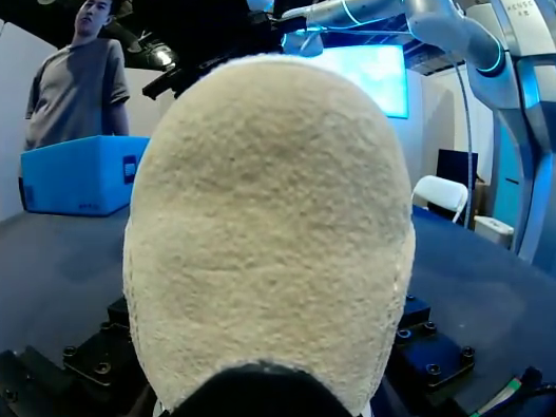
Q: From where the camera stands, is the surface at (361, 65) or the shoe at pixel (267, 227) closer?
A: the shoe at pixel (267, 227)
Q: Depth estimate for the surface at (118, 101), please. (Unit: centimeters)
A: about 65.1 cm
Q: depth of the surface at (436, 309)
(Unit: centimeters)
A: about 13.2 cm
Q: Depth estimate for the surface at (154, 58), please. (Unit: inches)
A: about 131.2 in
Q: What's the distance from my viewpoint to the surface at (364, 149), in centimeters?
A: about 4.1 cm
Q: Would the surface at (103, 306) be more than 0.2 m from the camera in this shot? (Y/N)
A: N
